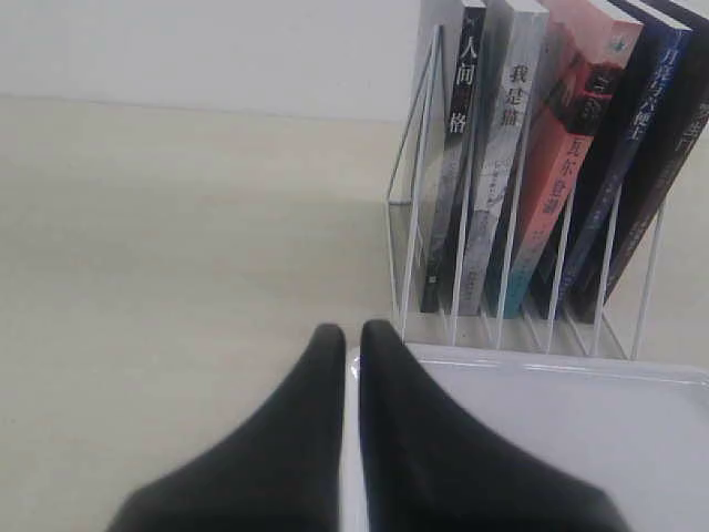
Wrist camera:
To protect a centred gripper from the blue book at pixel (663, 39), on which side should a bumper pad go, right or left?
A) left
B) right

B

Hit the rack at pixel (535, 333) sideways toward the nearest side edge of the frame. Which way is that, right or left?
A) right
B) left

A

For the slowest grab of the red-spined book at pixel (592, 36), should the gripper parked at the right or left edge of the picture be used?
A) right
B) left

B

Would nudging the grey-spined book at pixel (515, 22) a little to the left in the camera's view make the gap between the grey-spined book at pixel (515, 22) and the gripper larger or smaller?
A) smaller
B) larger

A

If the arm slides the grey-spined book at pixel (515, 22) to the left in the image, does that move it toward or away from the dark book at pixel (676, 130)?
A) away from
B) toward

A

